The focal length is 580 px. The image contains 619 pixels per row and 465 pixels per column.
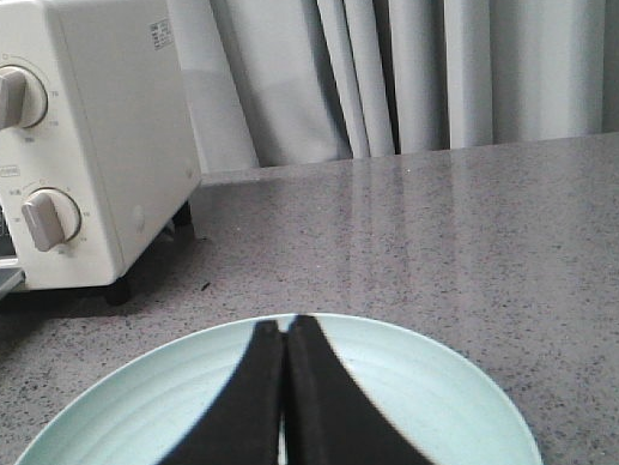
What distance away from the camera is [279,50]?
0.677 m

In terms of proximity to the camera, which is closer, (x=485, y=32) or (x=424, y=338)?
(x=424, y=338)

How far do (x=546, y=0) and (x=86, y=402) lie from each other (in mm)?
590

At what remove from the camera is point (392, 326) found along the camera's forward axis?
291 millimetres

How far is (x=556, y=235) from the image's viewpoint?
16.81 inches

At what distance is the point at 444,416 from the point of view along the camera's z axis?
25.5 cm

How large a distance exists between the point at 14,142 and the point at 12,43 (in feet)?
0.190

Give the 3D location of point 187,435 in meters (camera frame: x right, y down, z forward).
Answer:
(-0.015, 0.026, 0.076)

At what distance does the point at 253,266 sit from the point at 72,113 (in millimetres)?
172

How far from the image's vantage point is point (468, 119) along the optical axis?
66.3 cm

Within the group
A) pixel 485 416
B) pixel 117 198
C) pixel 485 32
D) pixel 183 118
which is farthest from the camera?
pixel 485 32

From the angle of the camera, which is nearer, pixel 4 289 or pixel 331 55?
pixel 4 289

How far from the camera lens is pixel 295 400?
87 mm

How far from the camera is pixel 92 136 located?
35.9cm

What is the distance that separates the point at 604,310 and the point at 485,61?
394mm

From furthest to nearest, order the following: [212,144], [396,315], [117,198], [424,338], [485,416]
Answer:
[212,144] > [117,198] > [396,315] > [424,338] > [485,416]

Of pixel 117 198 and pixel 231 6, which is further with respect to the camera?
pixel 231 6

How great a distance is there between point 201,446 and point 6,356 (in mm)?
351

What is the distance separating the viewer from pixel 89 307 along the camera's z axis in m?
0.417

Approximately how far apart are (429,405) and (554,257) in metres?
0.186

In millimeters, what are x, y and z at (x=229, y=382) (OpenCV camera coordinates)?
(-12, 22, 89)

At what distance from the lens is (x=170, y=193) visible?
477 mm

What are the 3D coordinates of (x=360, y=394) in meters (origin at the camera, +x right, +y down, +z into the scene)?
(0.007, 0.023, 0.086)
